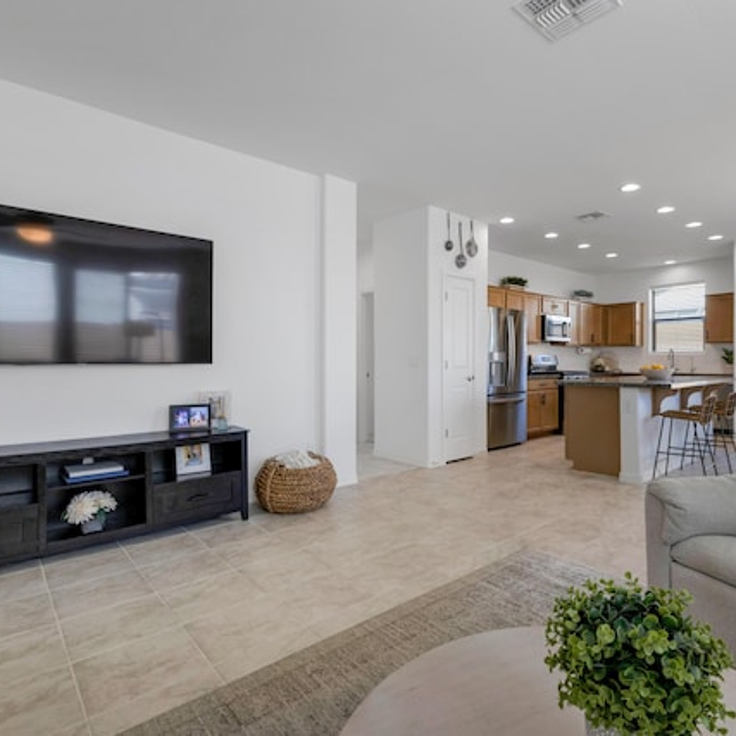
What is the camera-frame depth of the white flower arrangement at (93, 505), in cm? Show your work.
Edges: (62, 519), (114, 497)
Actual size across the line of sight: about 32.7 cm
Apparent size = sqrt((114 - 62)^2 + (519 - 497)^2) = 56 px
Focal length: about 490 px
Distance = focal length * actual size / apparent size = 490 * 32.7 / 56 = 286.1 cm
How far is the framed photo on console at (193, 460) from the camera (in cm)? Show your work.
Edges: (175, 461), (211, 461)
Actual size across the line of sight: about 24.4 cm
Apparent size = 211 - 175 = 36 px
Distance = focal length * actual size / apparent size = 490 * 24.4 / 36 = 332.1 cm
